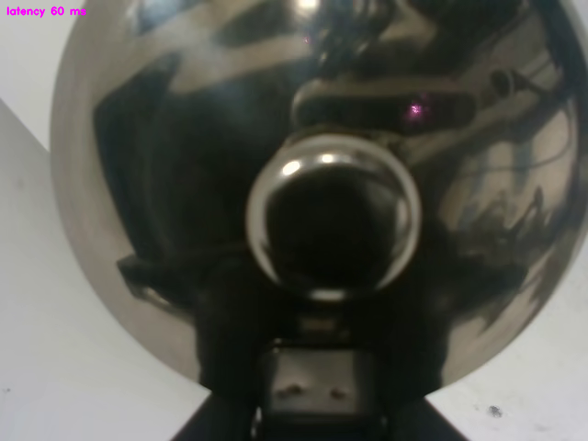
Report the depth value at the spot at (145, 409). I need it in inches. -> ~17.3 in
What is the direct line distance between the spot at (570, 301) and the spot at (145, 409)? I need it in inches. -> ~12.9 in
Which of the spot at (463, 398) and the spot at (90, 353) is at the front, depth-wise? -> the spot at (463, 398)
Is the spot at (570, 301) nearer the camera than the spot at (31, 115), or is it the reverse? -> the spot at (570, 301)
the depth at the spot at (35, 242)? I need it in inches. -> ~15.6 in
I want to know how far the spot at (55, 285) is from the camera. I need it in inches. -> ~15.9 in
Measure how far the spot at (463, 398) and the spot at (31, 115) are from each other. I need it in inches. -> ~13.0 in
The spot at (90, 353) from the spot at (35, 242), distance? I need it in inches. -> ~3.6 in
